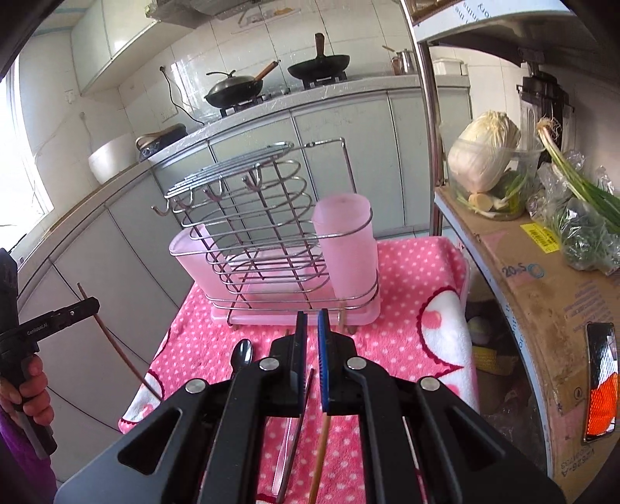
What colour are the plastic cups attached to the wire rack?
Light pink
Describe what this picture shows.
A kitchen where a black gripper points towards a metal dish rack on a patterned cloth, with pans on a stove behind and vegetables on a shelf to the right.
How far does point x=204, y=319 lie from the point of view of this shot? (Unit: inches) Round it. Format: JSON
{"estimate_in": 16}
